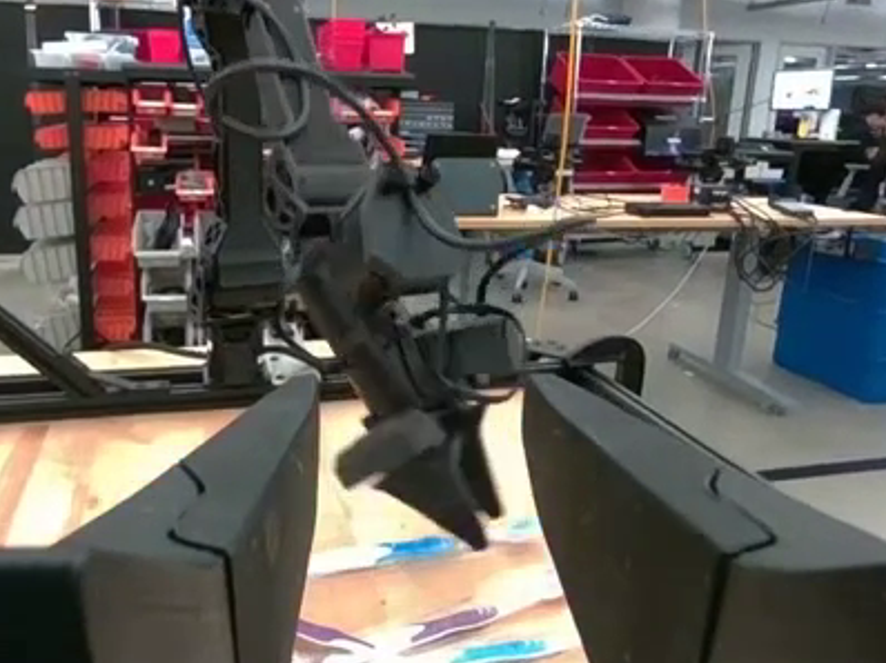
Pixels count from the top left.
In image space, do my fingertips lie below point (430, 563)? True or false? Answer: False.
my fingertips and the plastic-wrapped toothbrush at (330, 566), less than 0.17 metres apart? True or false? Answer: False.
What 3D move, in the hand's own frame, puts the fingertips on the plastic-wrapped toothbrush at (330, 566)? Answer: Left 0.025 metres, then down 0.286 metres, then forward 0.277 metres.
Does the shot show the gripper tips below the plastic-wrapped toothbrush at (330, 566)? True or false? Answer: False.
